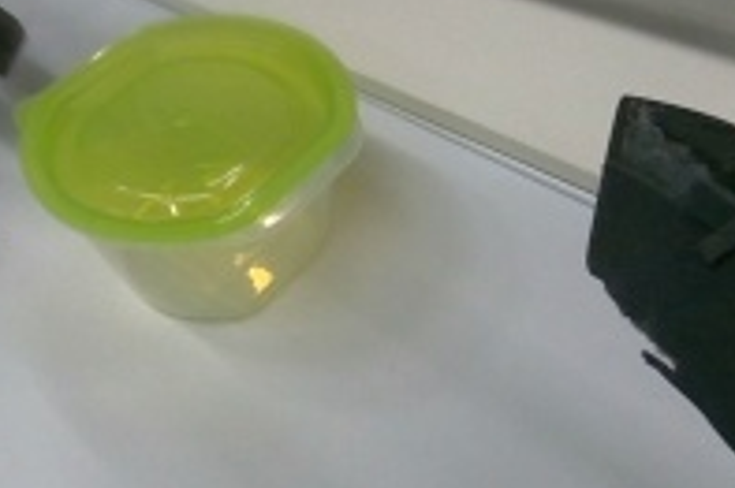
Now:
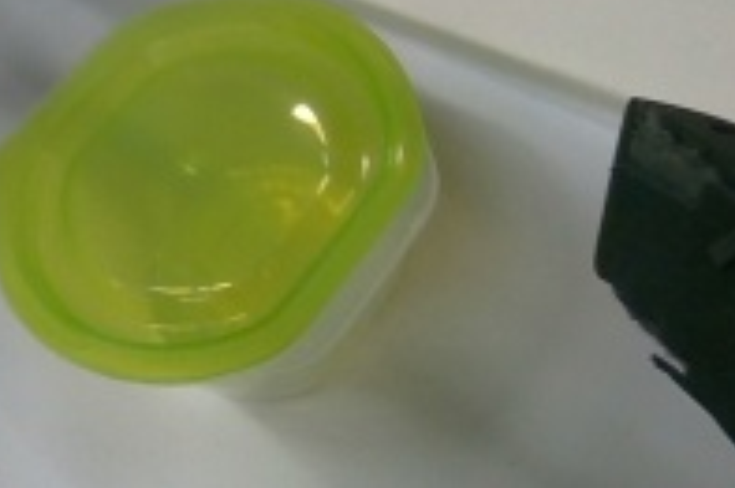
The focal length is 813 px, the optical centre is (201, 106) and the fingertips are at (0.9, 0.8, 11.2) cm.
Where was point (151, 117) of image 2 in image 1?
[154, 90]
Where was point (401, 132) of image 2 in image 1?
[339, 122]
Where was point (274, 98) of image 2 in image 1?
[251, 88]
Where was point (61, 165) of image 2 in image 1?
[81, 114]
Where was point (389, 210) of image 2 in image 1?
[323, 159]
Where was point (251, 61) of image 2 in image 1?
[237, 65]
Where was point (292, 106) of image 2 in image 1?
[264, 94]
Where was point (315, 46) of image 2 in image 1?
[288, 61]
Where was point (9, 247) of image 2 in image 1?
[37, 161]
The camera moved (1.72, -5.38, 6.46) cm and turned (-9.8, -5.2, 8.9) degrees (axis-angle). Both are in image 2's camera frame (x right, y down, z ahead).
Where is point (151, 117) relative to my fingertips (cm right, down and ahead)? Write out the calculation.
Same point in image 1: (154, 90)
Lens distortion: small
With the camera's turn undone = (154, 90) rotated by (9.8, 5.2, -8.9) degrees = (215, -49)
Disparity in y = -49 - 117 = -166 px
Pixels from centre = -49 - 106 = -155 px
Depth = (focal length * move down - pixels from centre * move ahead) / disparity = (813 * (-5.38) - (-155) * 6.46) / (-166) = (-4373.94 - (-1001.3)) / (-166) = -3372.64 / (-166) = 20.3 cm
Right of the camera = (x - centre x) * depth / focal length = (151 - 201) * 20.3 / 813 = -1.2 cm
Down from the camera = (y - centre y) * depth / focal length = (117 - 106) * 20.3 / 813 = 0.3 cm
Offset = (right, down, depth) - fingertips = (-1.2, 0.3, 20.3) - (0.9, 0.8, 11.2) = (-2.1, -0.5, 9.1) cm
Would closing now pinch that exact spot? no
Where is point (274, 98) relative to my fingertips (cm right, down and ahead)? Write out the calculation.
Same point in image 1: (251, 88)
Lens distortion: small
With the camera's turn undone = (251, 88) rotated by (9.8, 5.2, -8.9) degrees = (313, -67)
Disparity in y = -67 - 98 = -165 px
Pixels from centre = -67 - 106 = -173 px
Depth = (focal length * move down - pixels from centre * move ahead) / disparity = (813 * (-5.38) - (-173) * 6.46) / (-165) = (-4373.94 - (-1117.58)) / (-165) = -3256.36 / (-165) = 19.7 cm
Right of the camera = (x - centre x) * depth / focal length = (274 - 201) * 19.7 / 813 = 1.8 cm
Down from the camera = (y - centre y) * depth / focal length = (98 - 106) * 19.7 / 813 = -0.2 cm
Offset = (right, down, depth) - fingertips = (1.8, -0.2, 19.7) - (0.9, 0.8, 11.2) = (0.9, -1.0, 8.5) cm
Would closing now pinch that exact spot? no
